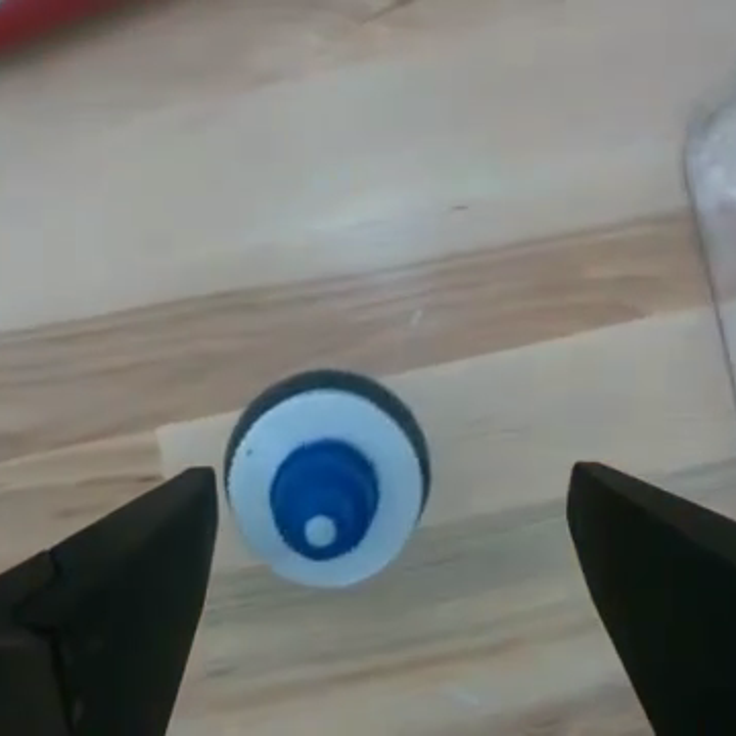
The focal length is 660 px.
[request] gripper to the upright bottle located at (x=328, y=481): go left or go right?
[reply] Left.
